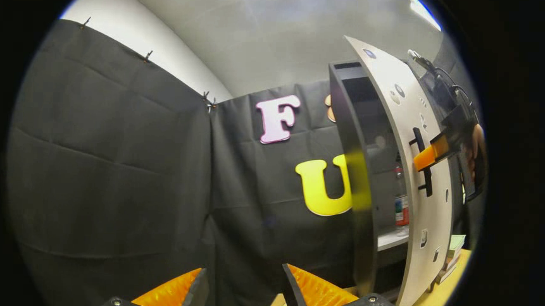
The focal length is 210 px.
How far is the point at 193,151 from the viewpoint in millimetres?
1253

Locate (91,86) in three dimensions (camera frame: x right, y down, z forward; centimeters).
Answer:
(-81.8, -39.4, 60.1)

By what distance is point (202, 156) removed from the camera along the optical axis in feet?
4.298

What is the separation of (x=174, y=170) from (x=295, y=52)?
2370mm

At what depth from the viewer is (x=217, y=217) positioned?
1.089m

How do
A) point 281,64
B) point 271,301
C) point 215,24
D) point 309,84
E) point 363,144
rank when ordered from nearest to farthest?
point 363,144, point 271,301, point 309,84, point 215,24, point 281,64

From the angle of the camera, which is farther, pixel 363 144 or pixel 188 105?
pixel 188 105

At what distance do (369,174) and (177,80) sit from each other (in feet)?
4.666

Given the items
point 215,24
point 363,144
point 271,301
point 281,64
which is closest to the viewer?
point 363,144

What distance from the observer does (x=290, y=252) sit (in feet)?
2.934

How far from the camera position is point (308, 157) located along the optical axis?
1.074 meters

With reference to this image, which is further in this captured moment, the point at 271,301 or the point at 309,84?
the point at 309,84

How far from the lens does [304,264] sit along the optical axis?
2.814ft

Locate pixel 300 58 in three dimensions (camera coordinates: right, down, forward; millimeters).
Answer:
(437, -1525, 2557)

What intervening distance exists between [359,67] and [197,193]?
1111mm

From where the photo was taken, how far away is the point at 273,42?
7.377 feet

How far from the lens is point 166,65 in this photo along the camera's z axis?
1.578 metres

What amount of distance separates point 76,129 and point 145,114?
1.442 feet

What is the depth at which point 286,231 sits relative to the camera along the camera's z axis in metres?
0.939

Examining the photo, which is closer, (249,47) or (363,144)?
(363,144)

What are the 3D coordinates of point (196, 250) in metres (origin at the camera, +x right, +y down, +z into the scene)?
(-0.402, 0.601, 0.921)

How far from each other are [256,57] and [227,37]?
0.553 metres

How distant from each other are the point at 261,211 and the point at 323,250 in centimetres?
40.6
